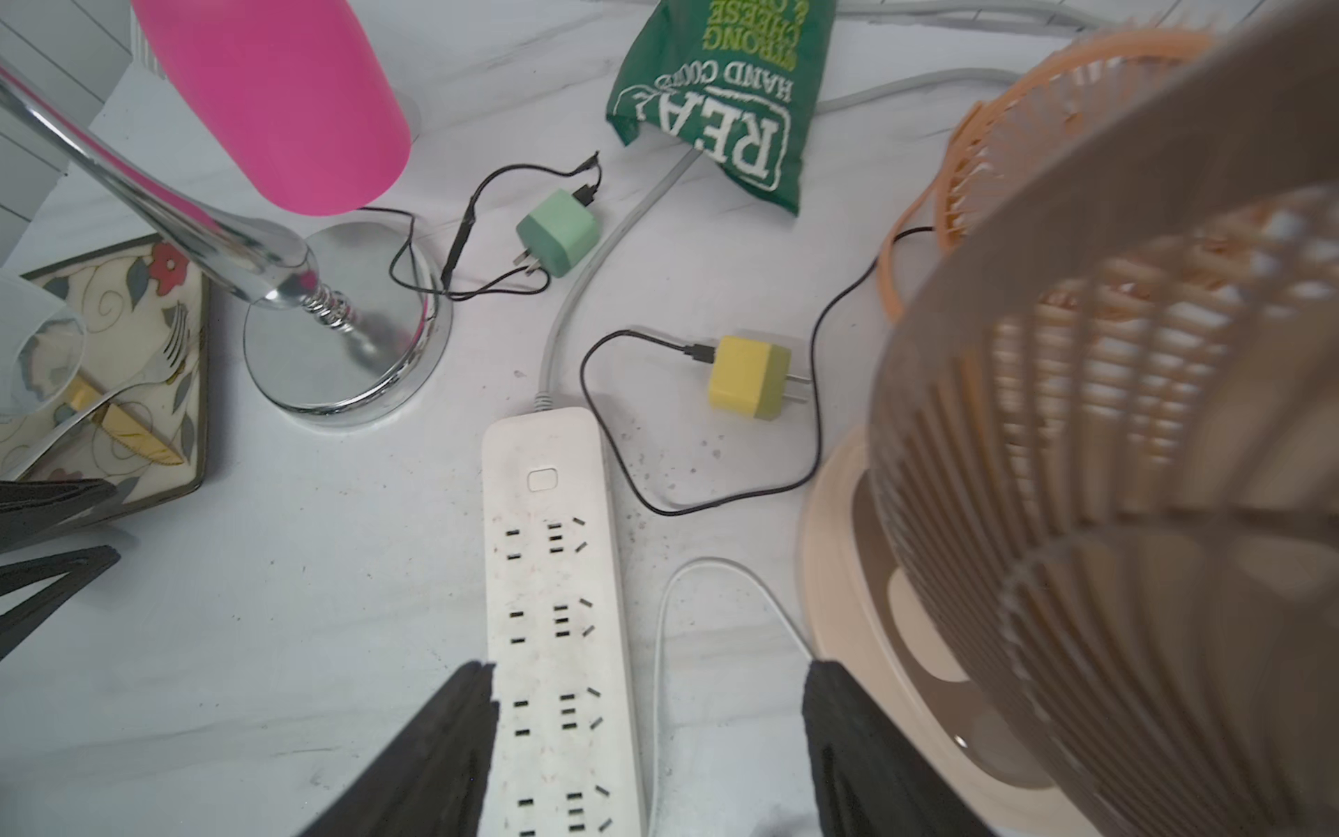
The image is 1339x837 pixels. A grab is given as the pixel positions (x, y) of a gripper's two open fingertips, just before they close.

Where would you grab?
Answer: [[527, 272], [596, 210]]

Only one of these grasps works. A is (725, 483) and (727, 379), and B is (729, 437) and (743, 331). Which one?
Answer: B

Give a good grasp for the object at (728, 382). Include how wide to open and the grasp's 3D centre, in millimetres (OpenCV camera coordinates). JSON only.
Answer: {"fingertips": [[718, 427], [738, 335]], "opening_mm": 63, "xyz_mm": [47, -24, 311]}

